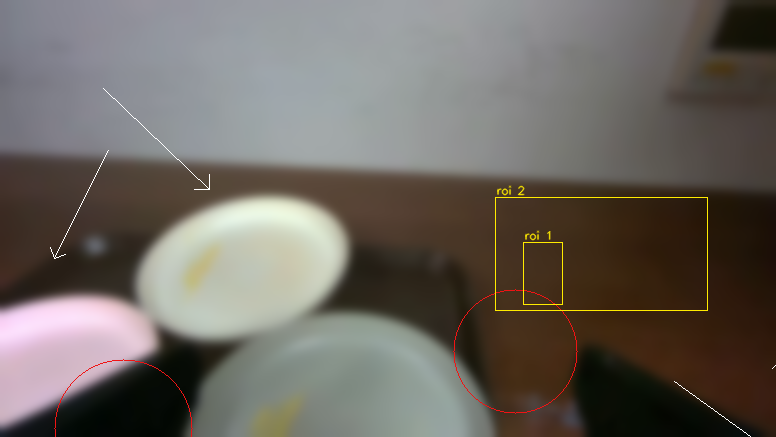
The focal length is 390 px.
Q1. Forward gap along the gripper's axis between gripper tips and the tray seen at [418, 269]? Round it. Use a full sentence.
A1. The forward distance from the fingertips along the tool axis to the tray seen at [418, 269] is 27 centimetres.

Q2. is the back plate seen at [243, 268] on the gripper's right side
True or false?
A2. False.

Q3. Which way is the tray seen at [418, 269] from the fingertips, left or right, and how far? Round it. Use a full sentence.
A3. The TCP must translate sideways to align with the tray seen at [418, 269], by 3 centimetres right.

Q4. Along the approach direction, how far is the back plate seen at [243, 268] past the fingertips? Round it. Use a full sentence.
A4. The axial distance from the jaws to the back plate seen at [243, 268] is 25 centimetres.

